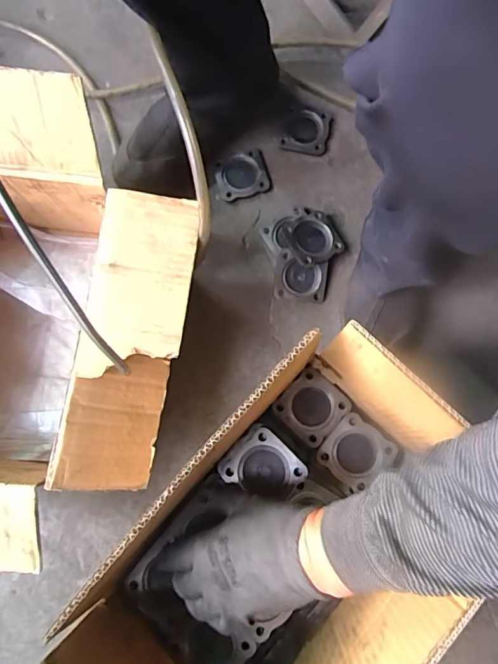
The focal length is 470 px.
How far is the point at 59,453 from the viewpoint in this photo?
46.4 centimetres

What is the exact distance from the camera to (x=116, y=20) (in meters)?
0.674

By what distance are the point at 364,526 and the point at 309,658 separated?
275mm

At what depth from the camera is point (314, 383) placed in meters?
0.532

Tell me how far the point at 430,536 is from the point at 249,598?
171 mm

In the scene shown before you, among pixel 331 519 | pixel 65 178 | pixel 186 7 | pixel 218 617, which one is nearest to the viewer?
pixel 331 519

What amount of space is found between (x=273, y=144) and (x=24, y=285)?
0.386m

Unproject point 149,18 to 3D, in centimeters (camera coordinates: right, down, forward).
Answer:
(-9.3, -29.4, 44.3)

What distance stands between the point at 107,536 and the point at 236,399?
0.238 m

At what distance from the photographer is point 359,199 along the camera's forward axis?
66.4 centimetres

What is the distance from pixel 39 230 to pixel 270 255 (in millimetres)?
308

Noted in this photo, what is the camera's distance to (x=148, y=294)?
48.6 cm

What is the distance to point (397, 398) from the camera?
0.412 metres

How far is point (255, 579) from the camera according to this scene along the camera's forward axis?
36.4 cm

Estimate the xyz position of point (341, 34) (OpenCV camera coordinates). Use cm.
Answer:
(13.0, -41.8, 66.3)

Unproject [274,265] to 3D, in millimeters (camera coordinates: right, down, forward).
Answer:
(35, -90, 640)

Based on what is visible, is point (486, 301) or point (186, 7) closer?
point (186, 7)

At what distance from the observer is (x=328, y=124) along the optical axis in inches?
26.37

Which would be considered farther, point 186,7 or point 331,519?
point 186,7

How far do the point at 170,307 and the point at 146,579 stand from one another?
0.908 ft

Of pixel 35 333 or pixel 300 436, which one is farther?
pixel 35 333

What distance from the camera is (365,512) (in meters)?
0.312

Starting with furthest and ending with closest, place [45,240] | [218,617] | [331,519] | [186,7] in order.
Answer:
[45,240] > [186,7] > [218,617] > [331,519]
